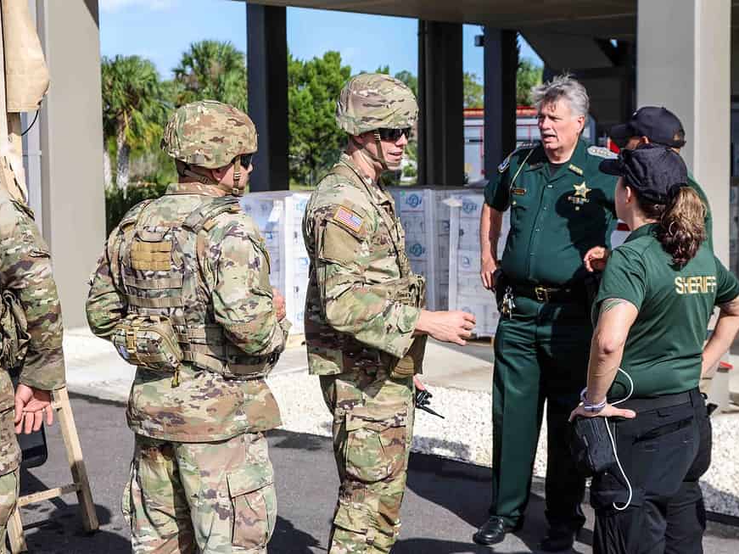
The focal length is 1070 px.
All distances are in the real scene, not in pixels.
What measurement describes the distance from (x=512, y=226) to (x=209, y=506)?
86.5 inches

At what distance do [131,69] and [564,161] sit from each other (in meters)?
37.4

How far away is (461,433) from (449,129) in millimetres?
11857

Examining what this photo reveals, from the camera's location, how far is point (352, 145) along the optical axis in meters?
3.73

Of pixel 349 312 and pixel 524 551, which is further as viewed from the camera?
pixel 524 551

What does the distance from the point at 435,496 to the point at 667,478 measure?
92.9 inches

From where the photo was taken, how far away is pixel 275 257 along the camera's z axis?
9.72 metres

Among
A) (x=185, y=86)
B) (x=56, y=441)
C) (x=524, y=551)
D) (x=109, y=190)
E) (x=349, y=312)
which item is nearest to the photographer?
(x=349, y=312)

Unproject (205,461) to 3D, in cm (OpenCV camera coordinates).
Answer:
(-51, 57, 330)

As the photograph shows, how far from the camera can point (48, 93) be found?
1050 centimetres

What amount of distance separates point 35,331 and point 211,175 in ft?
2.64

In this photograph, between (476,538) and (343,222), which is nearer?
(343,222)

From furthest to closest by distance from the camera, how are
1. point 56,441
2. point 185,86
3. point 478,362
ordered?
point 185,86 > point 478,362 > point 56,441

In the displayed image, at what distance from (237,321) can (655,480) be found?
4.53 feet

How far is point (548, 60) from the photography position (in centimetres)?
1910

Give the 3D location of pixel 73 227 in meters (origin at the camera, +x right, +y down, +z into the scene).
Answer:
(-3.05, -0.51, 10.96)

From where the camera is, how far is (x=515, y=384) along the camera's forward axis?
483cm

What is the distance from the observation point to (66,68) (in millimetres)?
10854

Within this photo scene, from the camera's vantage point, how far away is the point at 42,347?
359cm

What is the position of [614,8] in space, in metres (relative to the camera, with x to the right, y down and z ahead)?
(3.37, -3.68, 14.75)

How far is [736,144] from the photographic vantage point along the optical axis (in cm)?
1842

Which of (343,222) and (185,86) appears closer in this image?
(343,222)

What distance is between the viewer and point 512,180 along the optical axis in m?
4.94
